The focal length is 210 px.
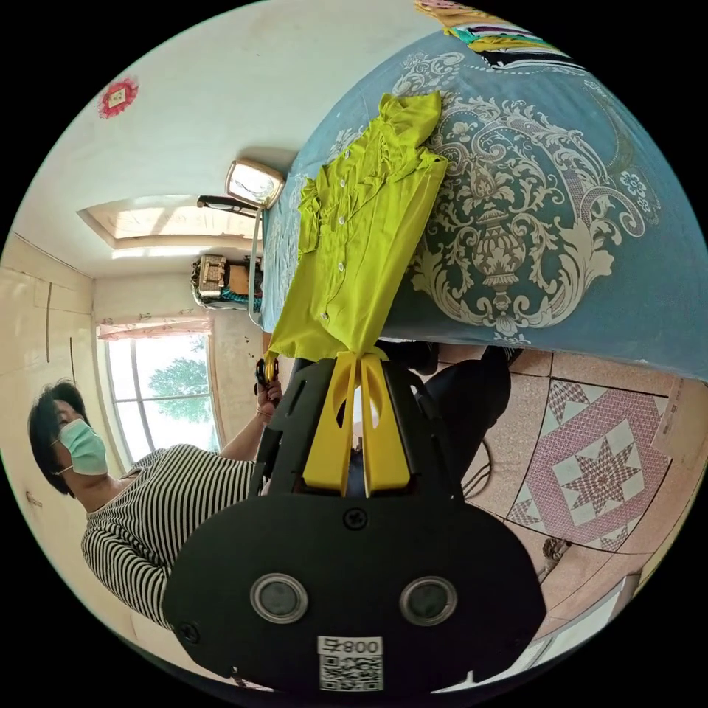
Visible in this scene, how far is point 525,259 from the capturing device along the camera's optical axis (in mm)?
228

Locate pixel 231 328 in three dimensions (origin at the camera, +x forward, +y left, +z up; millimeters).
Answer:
(4001, 2729, 685)

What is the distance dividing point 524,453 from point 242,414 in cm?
515.9

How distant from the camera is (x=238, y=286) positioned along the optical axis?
10.577 feet

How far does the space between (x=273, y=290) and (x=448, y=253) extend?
1.353 metres

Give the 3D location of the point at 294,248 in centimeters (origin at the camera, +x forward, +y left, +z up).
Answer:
(105.7, 35.4, 63.5)

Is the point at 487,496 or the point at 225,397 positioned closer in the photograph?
the point at 487,496

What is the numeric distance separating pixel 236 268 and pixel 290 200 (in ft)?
8.777

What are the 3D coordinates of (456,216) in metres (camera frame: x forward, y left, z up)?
(0.314, -0.191, 0.275)

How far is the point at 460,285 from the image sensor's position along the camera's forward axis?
12.82 inches

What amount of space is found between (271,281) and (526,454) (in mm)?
2008

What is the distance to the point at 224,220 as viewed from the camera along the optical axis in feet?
6.568

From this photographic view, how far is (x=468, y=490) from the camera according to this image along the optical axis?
1.015 metres

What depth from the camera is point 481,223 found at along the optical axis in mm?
278

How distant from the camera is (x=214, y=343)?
150.97 inches

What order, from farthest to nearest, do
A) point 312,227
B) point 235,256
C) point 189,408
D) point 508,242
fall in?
point 189,408 → point 235,256 → point 312,227 → point 508,242

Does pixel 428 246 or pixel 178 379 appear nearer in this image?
pixel 428 246

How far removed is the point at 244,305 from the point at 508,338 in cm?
400.2

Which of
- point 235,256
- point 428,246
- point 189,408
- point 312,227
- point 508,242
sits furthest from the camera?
point 189,408

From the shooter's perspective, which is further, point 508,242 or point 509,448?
point 509,448

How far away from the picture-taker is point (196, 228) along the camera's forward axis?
202.6cm

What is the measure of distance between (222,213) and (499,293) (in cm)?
290.9

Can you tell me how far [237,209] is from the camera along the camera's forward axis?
5.377 ft
